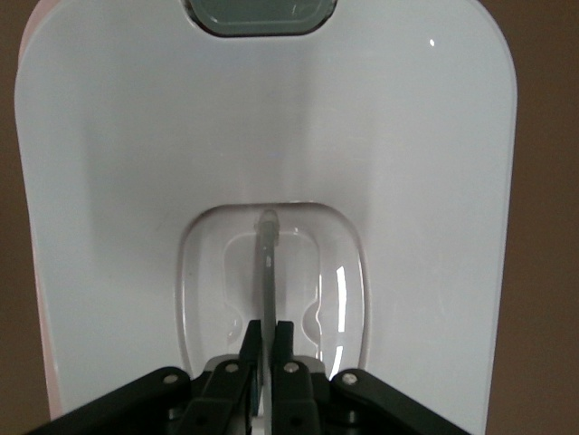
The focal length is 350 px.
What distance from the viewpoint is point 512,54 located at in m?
0.160

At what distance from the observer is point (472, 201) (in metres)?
0.167

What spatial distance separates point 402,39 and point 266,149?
0.077 meters

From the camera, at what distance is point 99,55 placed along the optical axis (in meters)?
0.155

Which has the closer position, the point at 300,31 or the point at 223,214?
the point at 300,31

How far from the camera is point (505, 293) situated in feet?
0.613

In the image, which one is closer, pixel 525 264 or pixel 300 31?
pixel 300 31

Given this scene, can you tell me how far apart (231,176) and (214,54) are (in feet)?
0.176

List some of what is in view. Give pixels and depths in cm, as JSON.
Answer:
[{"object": "thin handle", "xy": [269, 263], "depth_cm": 17.0}]

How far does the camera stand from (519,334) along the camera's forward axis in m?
0.192

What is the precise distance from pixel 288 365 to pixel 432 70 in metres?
0.138

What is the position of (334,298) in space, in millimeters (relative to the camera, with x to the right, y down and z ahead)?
(21, 39, 177)

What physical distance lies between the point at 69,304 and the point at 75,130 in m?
0.089

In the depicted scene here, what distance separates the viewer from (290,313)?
179 mm

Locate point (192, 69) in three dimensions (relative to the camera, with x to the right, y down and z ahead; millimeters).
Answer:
(-44, -67, 154)

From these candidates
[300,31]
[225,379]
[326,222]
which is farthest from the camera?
[326,222]

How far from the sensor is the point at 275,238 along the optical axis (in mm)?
171

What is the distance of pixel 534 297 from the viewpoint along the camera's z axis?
18.7 centimetres
